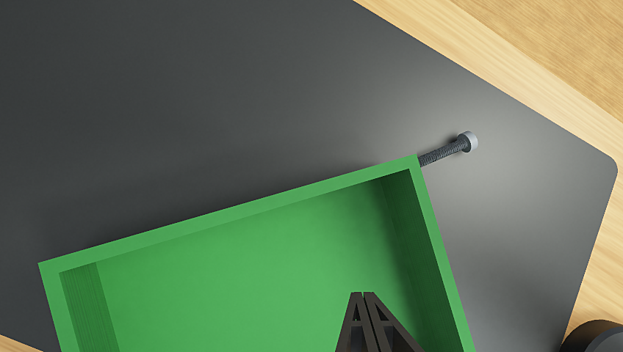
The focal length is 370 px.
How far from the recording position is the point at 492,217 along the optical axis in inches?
11.24

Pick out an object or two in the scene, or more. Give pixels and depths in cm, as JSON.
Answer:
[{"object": "bolt", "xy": [461, 144], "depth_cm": 27.3}, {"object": "bin", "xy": [267, 273], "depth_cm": 24.4}]

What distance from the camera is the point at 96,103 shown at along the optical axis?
0.235m

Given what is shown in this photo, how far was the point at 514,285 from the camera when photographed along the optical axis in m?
0.284

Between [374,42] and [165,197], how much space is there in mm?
186

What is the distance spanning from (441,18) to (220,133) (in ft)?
0.642

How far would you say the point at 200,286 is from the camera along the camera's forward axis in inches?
9.24

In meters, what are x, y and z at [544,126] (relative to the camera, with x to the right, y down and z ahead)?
(0.191, -0.041, 0.303)

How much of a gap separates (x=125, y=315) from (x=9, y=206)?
0.311 ft

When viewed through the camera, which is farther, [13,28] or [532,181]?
[532,181]

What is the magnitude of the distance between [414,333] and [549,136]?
0.636 feet

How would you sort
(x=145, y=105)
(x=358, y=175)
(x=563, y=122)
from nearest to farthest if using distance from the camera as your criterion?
(x=358, y=175) → (x=145, y=105) → (x=563, y=122)

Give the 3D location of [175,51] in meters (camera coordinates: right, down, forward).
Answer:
(-0.091, -0.083, 0.248)

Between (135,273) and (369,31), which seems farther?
(369,31)

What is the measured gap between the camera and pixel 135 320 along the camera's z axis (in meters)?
0.225

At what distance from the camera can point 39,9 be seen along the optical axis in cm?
23.3

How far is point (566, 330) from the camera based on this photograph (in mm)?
292

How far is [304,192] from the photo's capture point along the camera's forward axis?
20.6 centimetres
